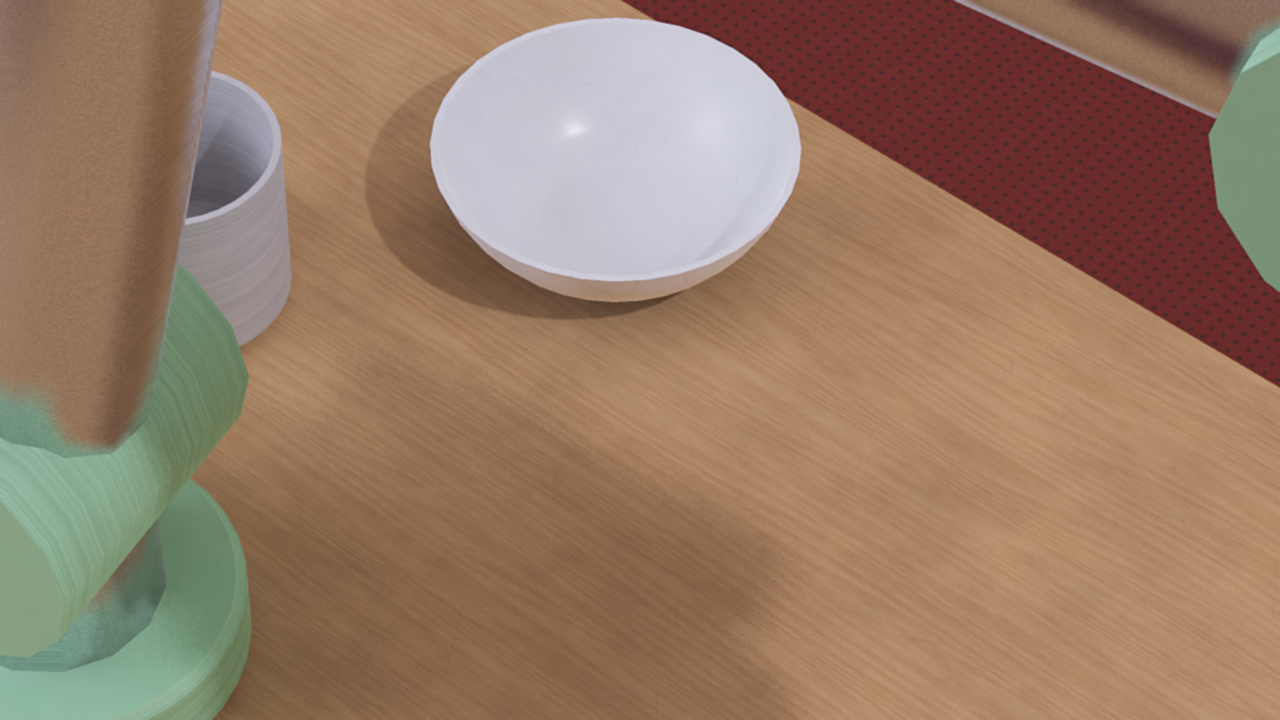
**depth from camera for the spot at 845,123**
2.76 m

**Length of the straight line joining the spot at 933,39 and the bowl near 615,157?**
1.17 m

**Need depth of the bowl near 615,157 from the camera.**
1.67 m

